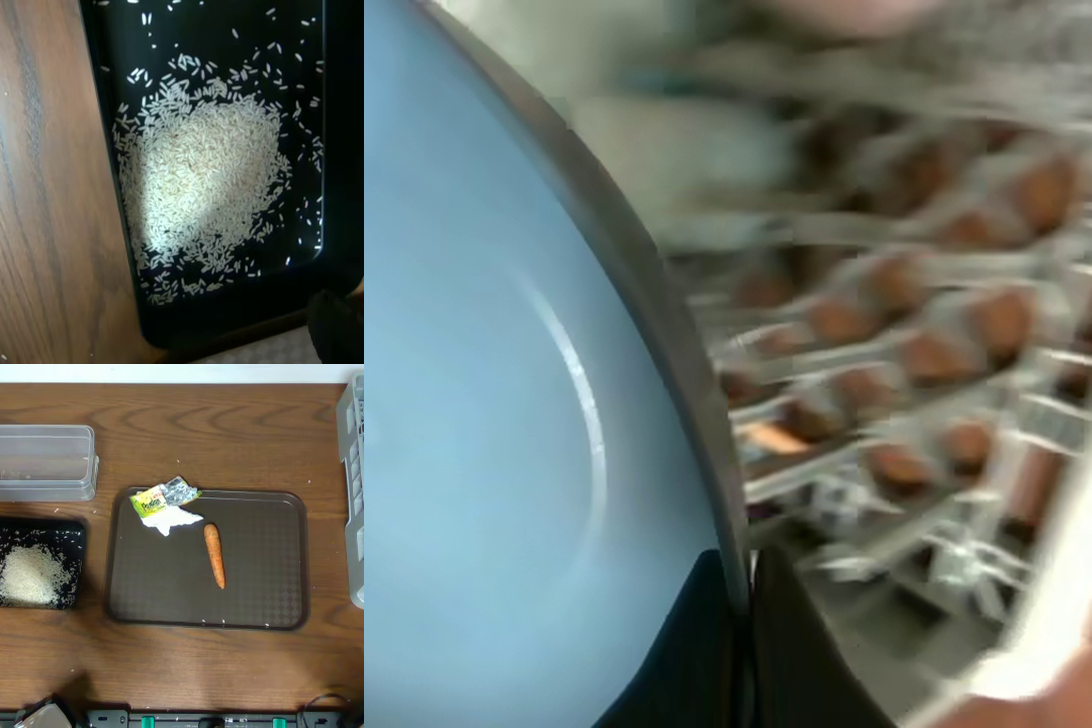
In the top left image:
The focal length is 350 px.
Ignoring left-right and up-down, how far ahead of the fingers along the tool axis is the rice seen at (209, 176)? 168 mm
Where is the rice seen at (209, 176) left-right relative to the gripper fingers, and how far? right: 51 mm
